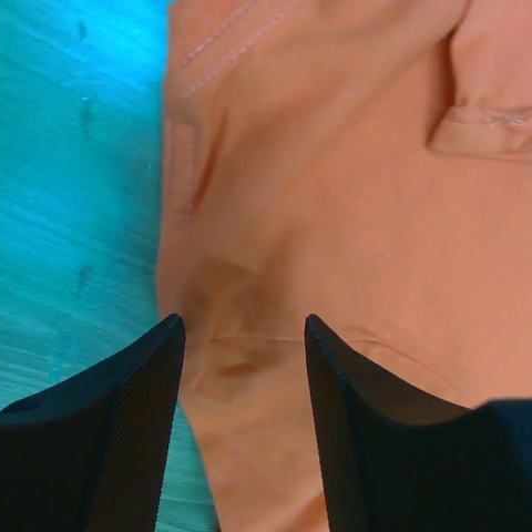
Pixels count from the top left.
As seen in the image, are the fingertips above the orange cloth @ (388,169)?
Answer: no
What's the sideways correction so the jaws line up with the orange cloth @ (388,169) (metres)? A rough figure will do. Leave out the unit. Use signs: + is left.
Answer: -0.06
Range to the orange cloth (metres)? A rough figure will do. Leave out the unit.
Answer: 0.17
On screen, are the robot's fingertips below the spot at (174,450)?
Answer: no
